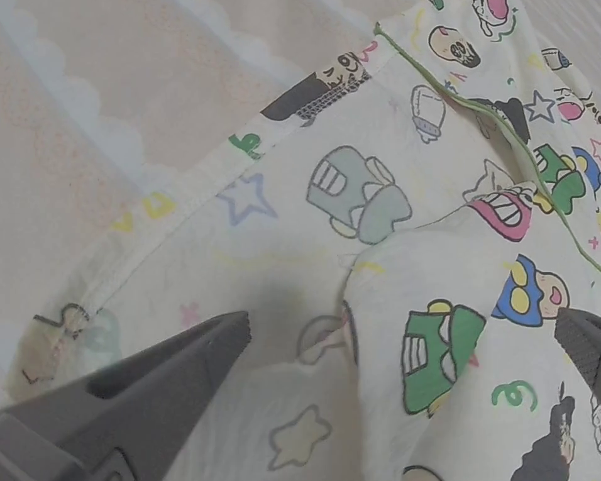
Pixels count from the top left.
<question>What distance is the spot at (351, 447) from the camera at?
(a) 10.9cm (b) 6.4cm (c) 3.7cm</question>
<answer>(a)</answer>
<question>Compute the depth of the spot at (582, 5) in camera coordinates.
(a) 37.4cm (b) 70.7cm</question>
<answer>(a)</answer>
<question>Does the spot at (127, 347) appear closer to the camera than the spot at (560, 200) in this picture?
(a) Yes (b) No</question>
<answer>(a)</answer>
